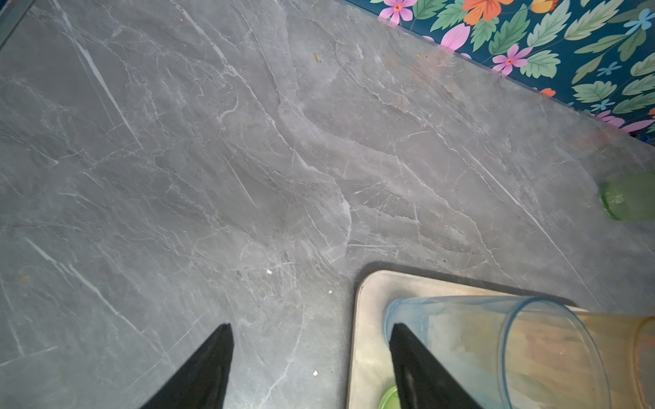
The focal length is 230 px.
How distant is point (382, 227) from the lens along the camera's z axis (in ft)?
0.951

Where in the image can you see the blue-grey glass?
[496, 347]

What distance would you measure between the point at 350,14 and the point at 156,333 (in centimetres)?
47.0

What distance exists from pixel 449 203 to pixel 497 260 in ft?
0.331

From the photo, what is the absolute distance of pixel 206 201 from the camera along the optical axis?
243 millimetres

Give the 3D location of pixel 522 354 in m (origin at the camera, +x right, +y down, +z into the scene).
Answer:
(0.162, 0.108, 0.178)

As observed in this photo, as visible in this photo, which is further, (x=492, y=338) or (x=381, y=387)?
(x=381, y=387)

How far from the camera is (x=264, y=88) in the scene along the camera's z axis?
29.4cm

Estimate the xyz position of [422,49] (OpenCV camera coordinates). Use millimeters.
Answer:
(185, -251, 393)

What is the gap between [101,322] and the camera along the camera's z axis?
0.197 m

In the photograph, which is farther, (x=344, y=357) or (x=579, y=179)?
(x=579, y=179)

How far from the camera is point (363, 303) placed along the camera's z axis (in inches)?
10.07

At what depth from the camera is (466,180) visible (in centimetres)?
34.7

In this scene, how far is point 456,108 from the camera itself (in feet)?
1.245

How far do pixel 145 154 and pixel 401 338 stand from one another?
275 millimetres

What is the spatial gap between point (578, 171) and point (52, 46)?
0.791m

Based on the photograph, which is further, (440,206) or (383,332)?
(440,206)

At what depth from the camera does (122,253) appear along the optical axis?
212 millimetres
